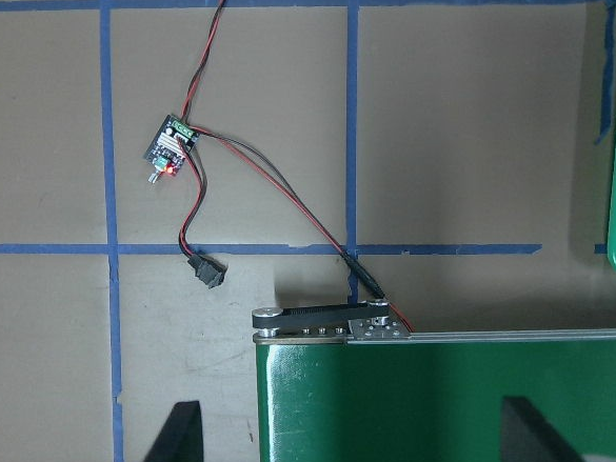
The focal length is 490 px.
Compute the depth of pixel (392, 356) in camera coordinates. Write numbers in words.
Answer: Four hundred sixteen millimetres
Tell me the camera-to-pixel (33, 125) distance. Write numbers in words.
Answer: Four hundred eighty-five millimetres
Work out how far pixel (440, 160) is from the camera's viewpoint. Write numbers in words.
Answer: Four hundred seventy-six millimetres
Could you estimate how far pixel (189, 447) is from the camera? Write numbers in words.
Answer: One hundred thirty-one millimetres
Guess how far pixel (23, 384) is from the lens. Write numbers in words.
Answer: Five hundred four millimetres
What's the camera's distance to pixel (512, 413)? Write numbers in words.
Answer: One hundred thirty-four millimetres
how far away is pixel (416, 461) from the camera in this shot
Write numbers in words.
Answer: Four hundred twenty millimetres
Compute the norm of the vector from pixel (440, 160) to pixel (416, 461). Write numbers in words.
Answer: Two hundred seventy-six millimetres
